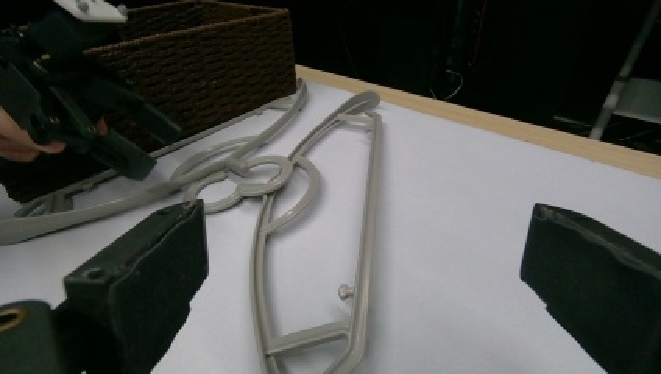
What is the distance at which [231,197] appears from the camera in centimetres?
32.2

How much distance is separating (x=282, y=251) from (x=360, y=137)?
7.65 inches

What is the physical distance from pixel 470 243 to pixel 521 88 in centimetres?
134.0

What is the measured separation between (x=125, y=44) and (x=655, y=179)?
53.0cm

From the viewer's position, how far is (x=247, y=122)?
1.532 feet

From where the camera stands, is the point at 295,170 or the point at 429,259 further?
the point at 295,170

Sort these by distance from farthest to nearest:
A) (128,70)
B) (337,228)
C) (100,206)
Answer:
(128,70) > (100,206) > (337,228)

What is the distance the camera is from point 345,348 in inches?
8.07

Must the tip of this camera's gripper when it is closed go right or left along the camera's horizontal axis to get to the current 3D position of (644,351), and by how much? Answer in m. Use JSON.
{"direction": "right", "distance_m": 0.049}

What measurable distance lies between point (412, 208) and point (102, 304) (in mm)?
272

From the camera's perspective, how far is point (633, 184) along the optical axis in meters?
0.31

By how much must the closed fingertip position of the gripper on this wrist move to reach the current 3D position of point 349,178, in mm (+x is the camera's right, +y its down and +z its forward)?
(12, -15, 234)

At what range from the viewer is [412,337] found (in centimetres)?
20.8

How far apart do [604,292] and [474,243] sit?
20.4 centimetres

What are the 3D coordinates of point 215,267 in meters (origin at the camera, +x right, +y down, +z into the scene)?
(-0.089, 0.063, 0.263)

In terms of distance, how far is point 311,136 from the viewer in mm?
407

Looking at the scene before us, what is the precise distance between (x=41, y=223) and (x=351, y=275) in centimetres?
27.7

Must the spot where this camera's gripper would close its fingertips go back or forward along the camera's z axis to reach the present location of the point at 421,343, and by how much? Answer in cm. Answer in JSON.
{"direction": "forward", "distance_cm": 9.2}

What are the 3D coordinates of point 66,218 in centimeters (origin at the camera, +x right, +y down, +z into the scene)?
(-23.8, 2.9, 30.3)

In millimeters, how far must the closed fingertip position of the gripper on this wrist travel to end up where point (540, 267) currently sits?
54

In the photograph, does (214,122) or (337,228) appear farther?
(214,122)

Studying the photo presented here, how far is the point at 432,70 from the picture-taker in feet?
4.69

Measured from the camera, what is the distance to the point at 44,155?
13.18 inches

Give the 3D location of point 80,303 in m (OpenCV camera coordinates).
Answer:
(-0.042, 0.019, 0.056)

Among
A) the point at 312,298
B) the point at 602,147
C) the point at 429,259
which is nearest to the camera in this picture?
the point at 312,298

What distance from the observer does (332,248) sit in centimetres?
27.1

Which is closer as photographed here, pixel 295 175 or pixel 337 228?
pixel 337 228
